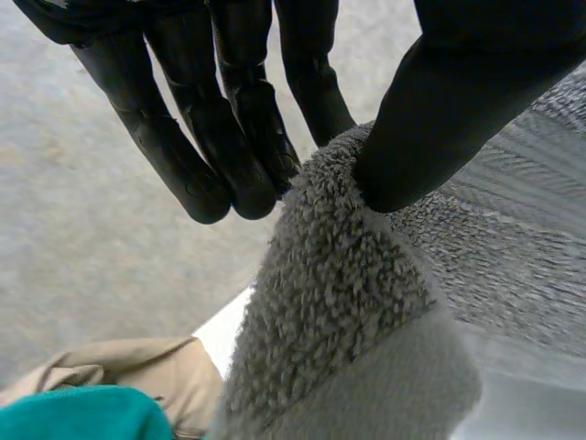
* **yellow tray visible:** no
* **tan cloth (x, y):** [109, 366]
